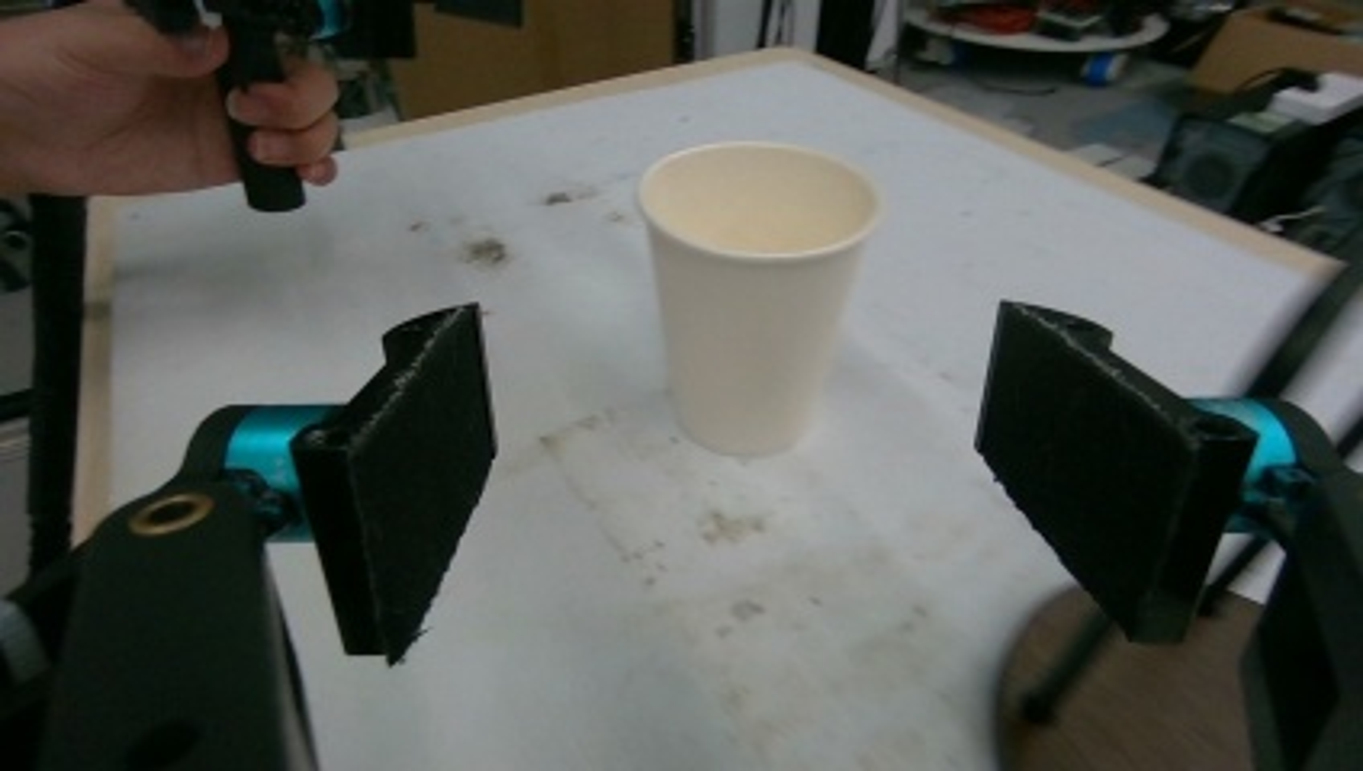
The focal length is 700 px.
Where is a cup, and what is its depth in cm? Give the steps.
Location: (760, 207)
Edges: (758, 142), (758, 454)
Size in pixels = 454 - 142 = 312 px
True size ≈ 10.9 cm
Depth = focal length * true size / size in pixels = 700 * 10.9 / 312 = 24.5 cm
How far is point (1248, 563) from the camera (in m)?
0.182
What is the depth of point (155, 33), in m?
0.244
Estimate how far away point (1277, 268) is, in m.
0.347
